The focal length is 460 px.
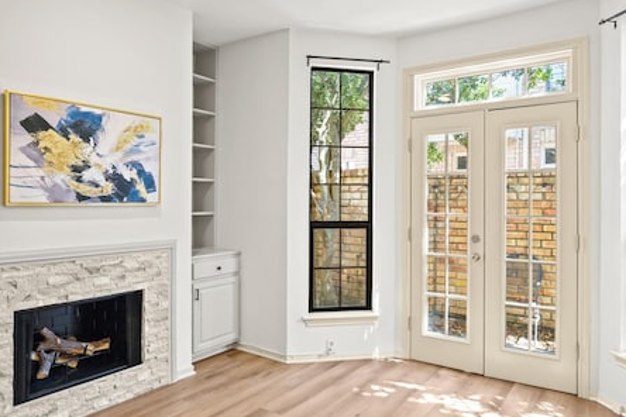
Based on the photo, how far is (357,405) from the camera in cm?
320

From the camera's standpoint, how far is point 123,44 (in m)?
3.21

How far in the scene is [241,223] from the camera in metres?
4.33

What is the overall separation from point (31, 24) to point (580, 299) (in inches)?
157

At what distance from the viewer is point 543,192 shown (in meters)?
3.42

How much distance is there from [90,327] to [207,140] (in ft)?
6.72

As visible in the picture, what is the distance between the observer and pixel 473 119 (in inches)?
145

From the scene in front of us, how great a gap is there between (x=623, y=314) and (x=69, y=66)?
12.8 ft

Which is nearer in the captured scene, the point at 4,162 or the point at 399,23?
the point at 4,162

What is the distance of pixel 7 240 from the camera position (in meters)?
2.68

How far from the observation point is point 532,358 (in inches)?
137

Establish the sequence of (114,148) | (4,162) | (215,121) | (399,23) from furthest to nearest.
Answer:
(215,121) → (399,23) → (114,148) → (4,162)

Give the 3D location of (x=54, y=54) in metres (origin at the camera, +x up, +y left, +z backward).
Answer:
(0.93, 1.55, -2.85)

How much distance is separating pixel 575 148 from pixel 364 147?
1695mm

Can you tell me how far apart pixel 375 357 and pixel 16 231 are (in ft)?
9.48

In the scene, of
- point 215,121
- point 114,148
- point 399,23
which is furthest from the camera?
point 215,121

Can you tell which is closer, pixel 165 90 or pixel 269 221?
pixel 165 90

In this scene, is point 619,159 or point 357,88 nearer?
point 619,159

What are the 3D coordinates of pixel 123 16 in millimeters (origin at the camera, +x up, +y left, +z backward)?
(1314, 1286, -3198)

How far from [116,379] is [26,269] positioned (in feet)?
3.28

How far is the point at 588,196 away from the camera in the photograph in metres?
3.21

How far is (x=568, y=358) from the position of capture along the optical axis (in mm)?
3327

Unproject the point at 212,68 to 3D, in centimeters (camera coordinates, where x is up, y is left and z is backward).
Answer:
(137, 98, -455)
